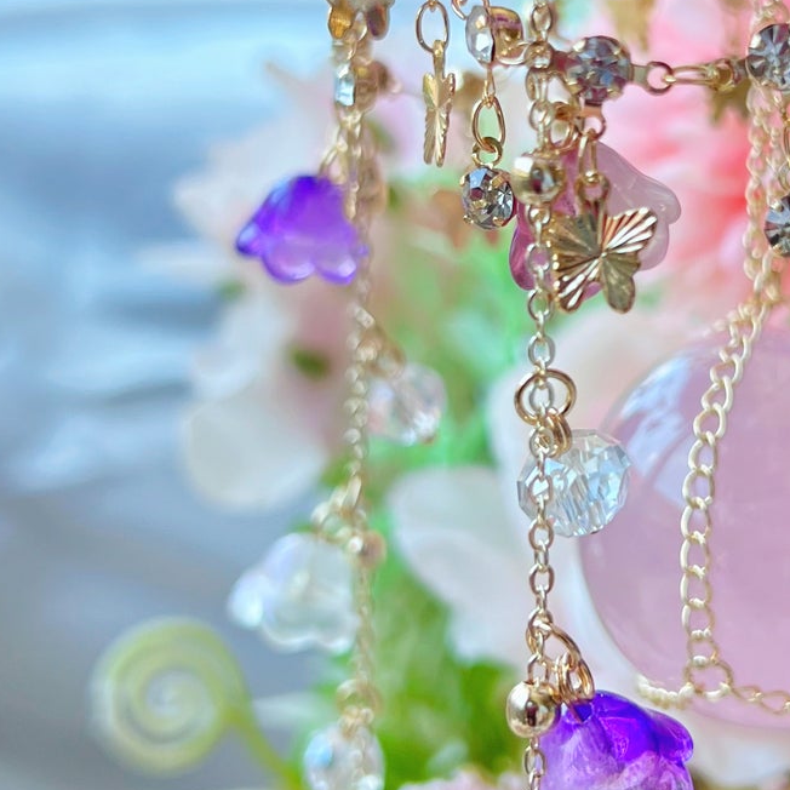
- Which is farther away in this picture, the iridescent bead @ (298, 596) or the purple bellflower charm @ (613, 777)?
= iridescent bead
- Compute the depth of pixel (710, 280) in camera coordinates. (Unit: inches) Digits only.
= 9.0
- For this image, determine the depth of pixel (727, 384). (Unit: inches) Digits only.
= 7.6
